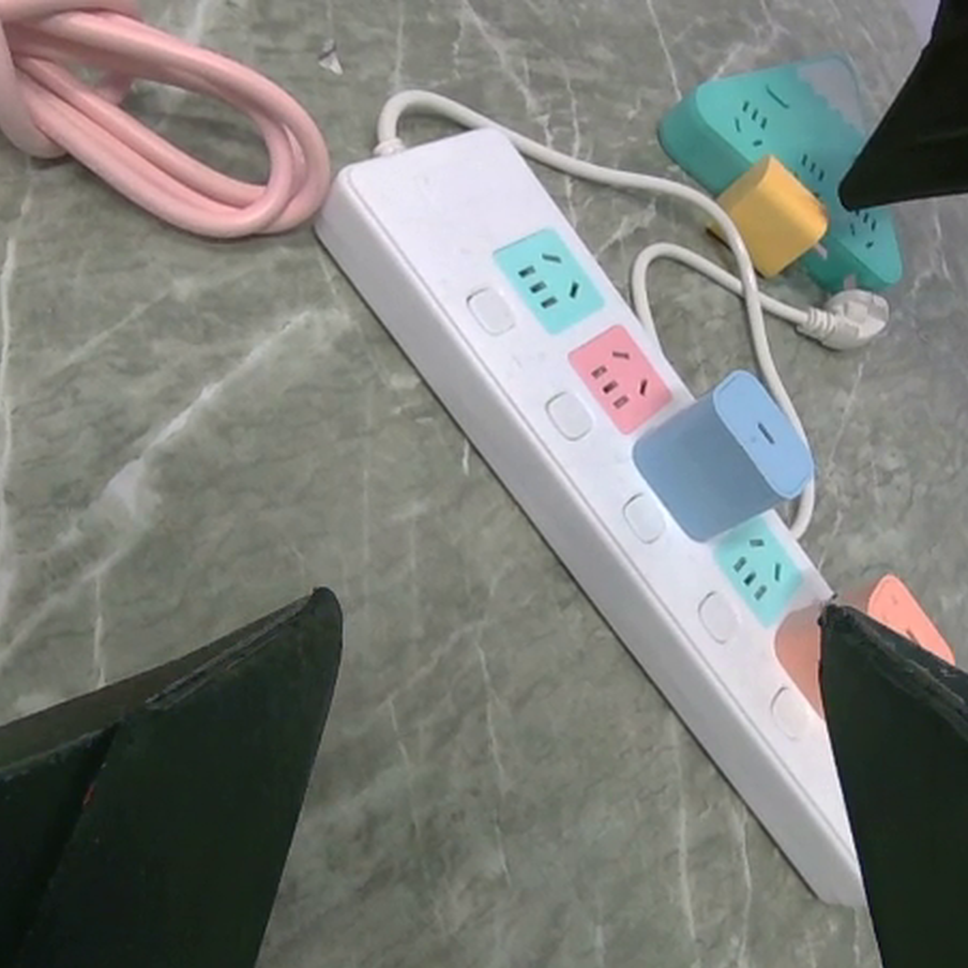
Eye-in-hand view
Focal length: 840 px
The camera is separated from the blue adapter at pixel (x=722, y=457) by 260 mm.
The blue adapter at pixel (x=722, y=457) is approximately 49 mm in width.
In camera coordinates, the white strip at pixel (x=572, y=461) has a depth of 268 mm.
